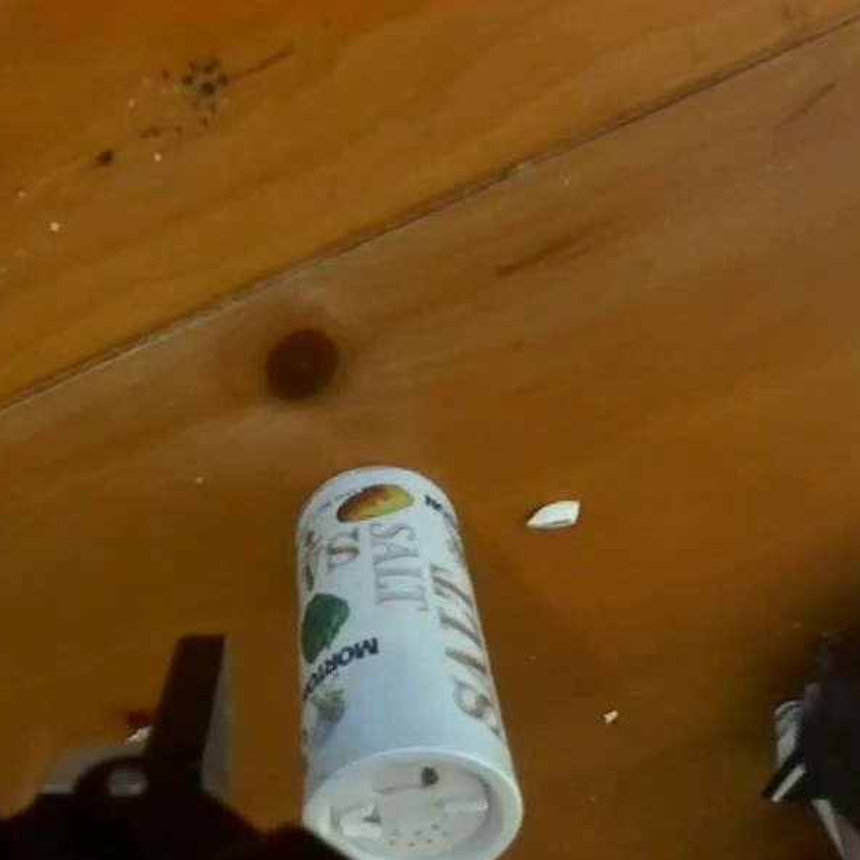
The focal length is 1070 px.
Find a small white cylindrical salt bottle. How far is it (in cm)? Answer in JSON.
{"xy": [403, 641], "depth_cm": 21.5}
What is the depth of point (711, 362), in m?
0.245
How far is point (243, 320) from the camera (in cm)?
23.4
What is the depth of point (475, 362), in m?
0.243
